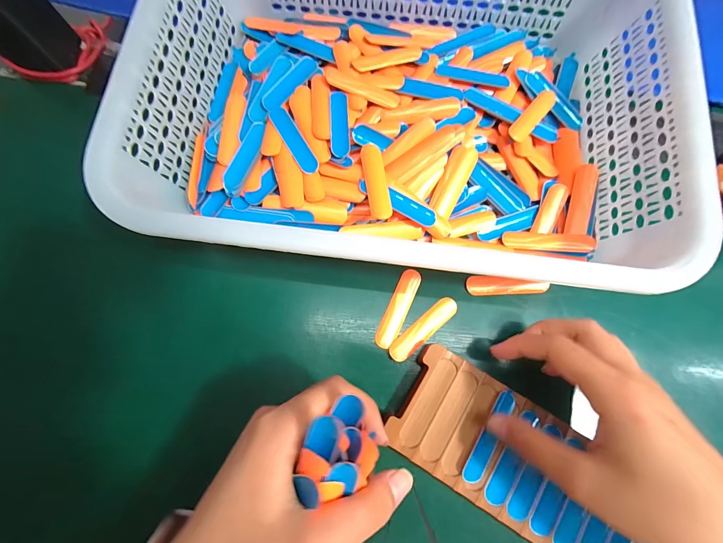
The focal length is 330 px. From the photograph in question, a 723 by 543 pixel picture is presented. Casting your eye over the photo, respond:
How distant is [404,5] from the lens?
28.5 centimetres

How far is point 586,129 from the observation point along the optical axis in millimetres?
275

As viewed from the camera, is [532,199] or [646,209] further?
[532,199]

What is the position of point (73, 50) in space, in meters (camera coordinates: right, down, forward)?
(-0.252, -0.193, 0.289)

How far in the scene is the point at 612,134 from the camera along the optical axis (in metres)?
0.25

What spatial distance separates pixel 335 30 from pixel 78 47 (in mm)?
230

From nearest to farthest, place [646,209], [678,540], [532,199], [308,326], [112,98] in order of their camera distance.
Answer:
[678,540]
[112,98]
[646,209]
[532,199]
[308,326]

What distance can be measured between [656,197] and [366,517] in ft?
0.83

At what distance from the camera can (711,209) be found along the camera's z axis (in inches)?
7.31

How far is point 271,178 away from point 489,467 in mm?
256

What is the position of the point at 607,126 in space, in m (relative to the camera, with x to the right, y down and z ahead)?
(0.192, -0.113, 0.258)

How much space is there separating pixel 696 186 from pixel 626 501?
0.580ft

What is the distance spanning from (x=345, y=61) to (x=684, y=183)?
255 millimetres

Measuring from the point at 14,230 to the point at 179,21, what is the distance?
0.933 ft

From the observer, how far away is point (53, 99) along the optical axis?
0.35 m

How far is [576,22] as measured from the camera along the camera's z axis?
278 millimetres

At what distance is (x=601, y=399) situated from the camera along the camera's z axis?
0.17 metres

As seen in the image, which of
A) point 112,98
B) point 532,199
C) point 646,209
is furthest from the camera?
point 532,199

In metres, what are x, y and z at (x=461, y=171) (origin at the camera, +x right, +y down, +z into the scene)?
(0.080, -0.080, 0.262)

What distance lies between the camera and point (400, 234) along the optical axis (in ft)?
0.85

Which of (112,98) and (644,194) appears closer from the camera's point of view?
(112,98)

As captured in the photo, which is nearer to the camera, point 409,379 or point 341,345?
point 409,379

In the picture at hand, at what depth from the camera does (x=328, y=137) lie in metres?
0.26
